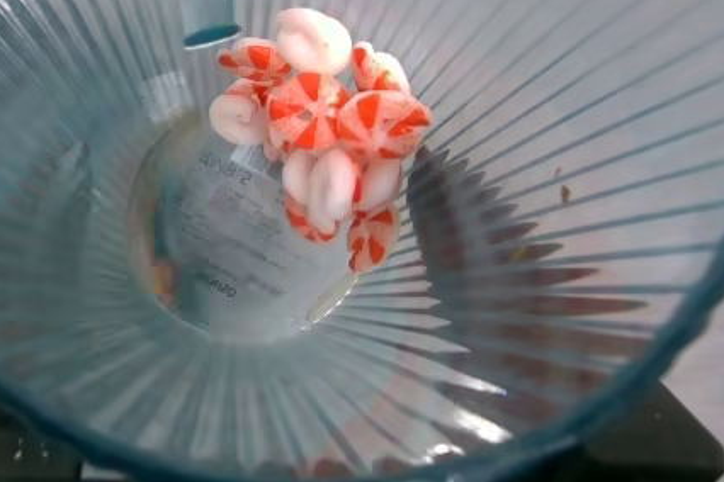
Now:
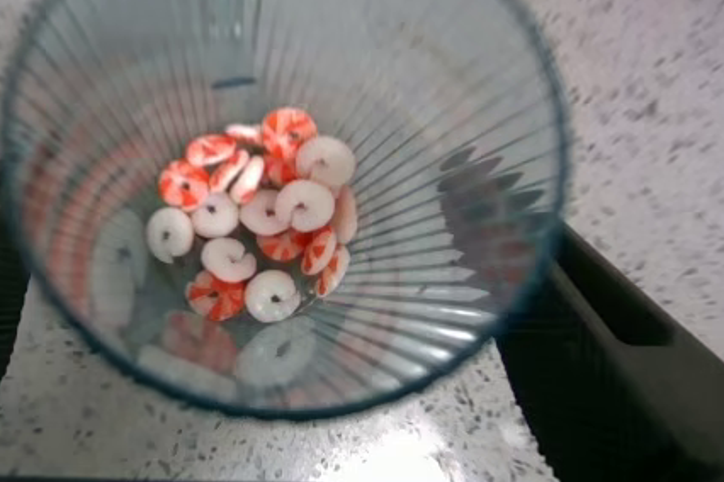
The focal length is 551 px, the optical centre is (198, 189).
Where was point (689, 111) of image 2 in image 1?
out of view
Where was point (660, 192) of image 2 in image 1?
out of view
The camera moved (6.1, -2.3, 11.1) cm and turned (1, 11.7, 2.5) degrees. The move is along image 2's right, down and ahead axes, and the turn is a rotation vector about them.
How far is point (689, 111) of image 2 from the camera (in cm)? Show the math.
In image 1: out of view, so can't triangulate
Depth by eye ≈ 18.9 cm
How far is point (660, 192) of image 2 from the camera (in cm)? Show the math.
In image 1: out of view, so can't triangulate
Depth by eye ≈ 18.3 cm
